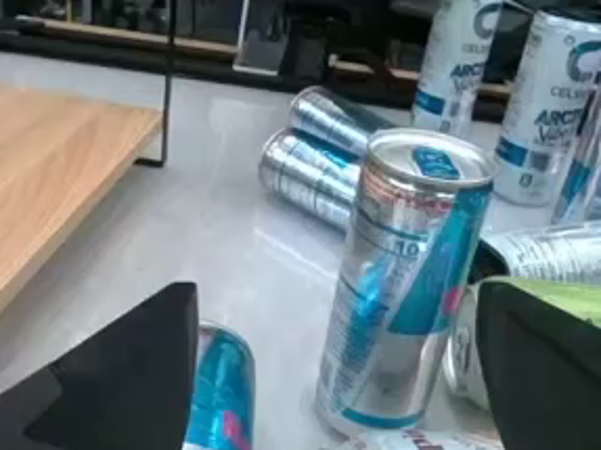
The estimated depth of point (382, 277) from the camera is 10.7 inches.
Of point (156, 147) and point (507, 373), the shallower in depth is point (507, 373).
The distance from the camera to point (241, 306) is 15.8 inches.
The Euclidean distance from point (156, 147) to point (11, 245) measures 9.7 inches.
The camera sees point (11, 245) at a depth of 13.3 inches.
